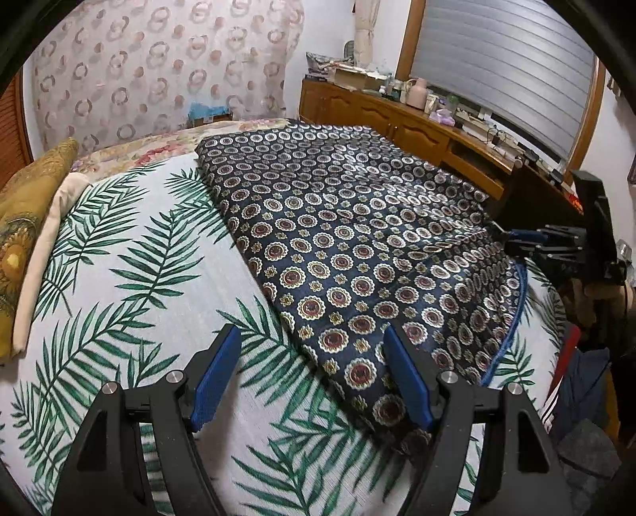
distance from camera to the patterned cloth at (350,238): 185 mm.
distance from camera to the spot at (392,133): 1325 mm.
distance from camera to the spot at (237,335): 110 mm.
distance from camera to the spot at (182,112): 1441 mm.
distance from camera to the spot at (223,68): 1353 mm.
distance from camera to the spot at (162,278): 147 mm.
